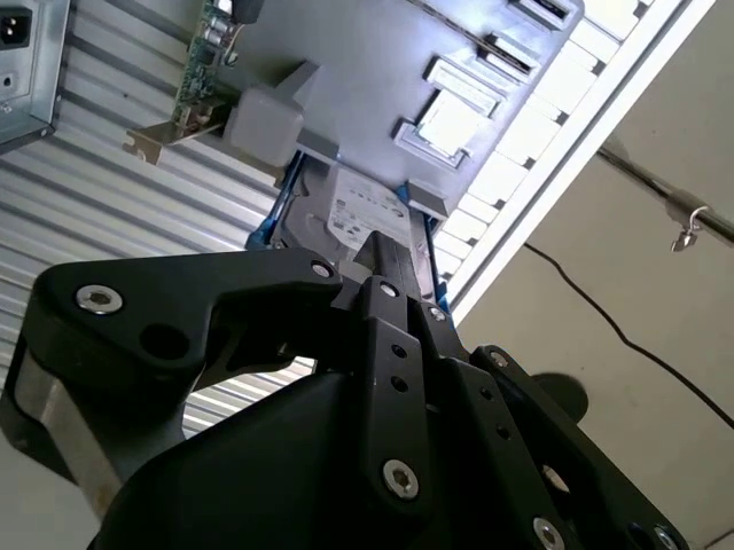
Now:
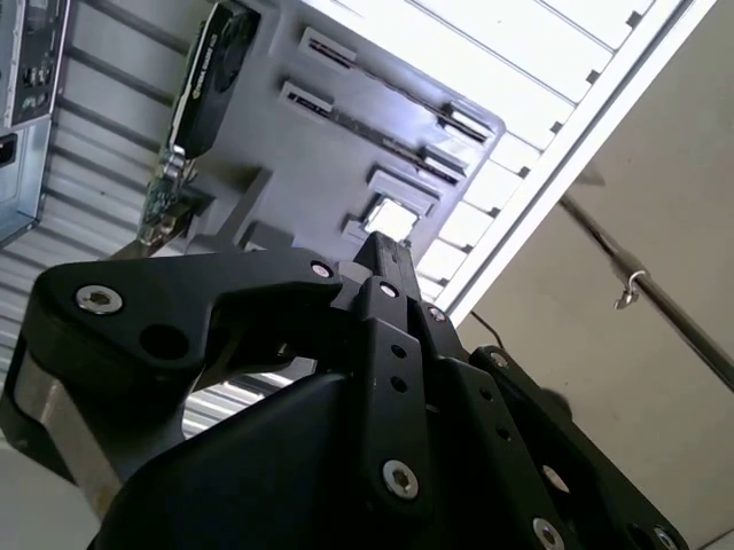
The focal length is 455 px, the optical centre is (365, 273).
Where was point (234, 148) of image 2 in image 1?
[278, 32]
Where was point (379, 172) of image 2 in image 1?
[439, 63]
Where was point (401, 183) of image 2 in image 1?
[464, 77]
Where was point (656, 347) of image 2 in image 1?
[677, 330]
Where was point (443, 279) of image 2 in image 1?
[499, 200]
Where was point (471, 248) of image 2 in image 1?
[533, 162]
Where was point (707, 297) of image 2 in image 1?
[730, 277]
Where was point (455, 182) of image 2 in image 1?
[525, 76]
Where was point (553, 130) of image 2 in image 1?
[636, 14]
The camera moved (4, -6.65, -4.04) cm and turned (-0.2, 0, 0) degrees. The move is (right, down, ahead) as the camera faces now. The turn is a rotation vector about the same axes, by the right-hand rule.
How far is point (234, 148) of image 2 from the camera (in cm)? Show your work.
Same point in image 1: (278, 32)
Lens distortion: small
Corrected for the turn = (278, 32) rotated by (0.2, 0, 0) degrees = (278, 30)
Shift in y = 30 - 148 = -118 px
Pixels from centre = 30 - 273 = -243 px
Depth = (focal length * move down - pixels from centre * move ahead) / shift = (455 * (-6.65) - (-243) * (-4.04)) / (-118) = (-3025.75 - 981.72) / (-118) = -4007.47 / (-118) = 34.0 cm
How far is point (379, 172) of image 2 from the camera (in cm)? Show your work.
Same point in image 1: (439, 63)
Lens distortion: small
Corrected for the turn = (439, 63) rotated by (0.2, 0, 0) degrees = (439, 61)
Shift in y = 61 - 172 = -111 px
Pixels from centre = 61 - 273 = -212 px
Depth = (focal length * move down - pixels from centre * move ahead) / shift = (455 * (-6.65) - (-212) * (-4.04)) / (-111) = (-3025.75 - 856.48) / (-111) = -3882.23 / (-111) = 35.0 cm
